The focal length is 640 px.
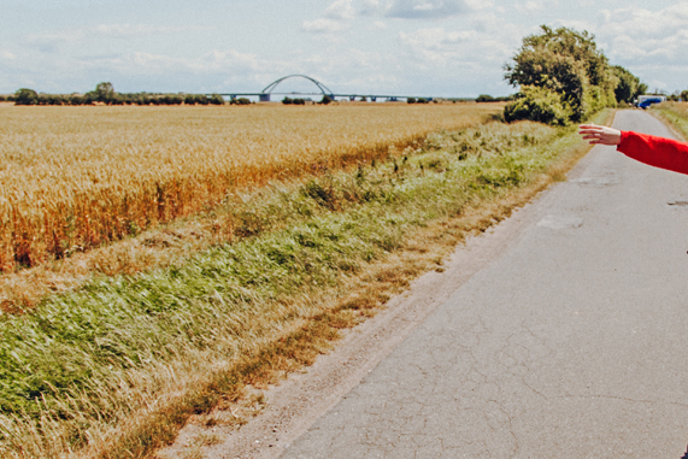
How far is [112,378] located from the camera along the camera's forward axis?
5.07 meters

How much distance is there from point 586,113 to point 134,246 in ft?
155

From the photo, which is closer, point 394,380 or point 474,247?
point 394,380

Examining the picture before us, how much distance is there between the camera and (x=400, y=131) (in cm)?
3060

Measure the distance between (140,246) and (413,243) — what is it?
4.23m

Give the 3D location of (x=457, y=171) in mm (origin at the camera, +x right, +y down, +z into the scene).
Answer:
(2741, -1376, 14941)

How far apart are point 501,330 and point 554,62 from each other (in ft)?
154

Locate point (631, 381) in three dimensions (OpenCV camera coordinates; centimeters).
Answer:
(218, 116, 457)

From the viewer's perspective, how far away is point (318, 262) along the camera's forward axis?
26.1 ft

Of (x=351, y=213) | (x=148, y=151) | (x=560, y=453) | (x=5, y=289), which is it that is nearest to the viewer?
(x=560, y=453)

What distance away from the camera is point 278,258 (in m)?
8.18

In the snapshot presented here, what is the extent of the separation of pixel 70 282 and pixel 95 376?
3.75 metres

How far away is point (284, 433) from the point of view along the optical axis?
4.32 metres

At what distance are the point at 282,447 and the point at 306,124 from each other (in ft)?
112

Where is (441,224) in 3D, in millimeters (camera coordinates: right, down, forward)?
(1636, -80, 10346)

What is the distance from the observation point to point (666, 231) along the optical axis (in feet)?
31.1

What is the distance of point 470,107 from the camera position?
76.8 metres

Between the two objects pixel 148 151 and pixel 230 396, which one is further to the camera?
pixel 148 151

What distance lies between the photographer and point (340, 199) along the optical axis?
1190cm

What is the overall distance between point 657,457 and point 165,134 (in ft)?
95.0

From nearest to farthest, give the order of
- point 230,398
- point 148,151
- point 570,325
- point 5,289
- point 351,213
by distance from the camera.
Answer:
1. point 230,398
2. point 570,325
3. point 5,289
4. point 351,213
5. point 148,151

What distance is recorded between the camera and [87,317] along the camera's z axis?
6154 mm

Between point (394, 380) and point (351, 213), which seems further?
point (351, 213)
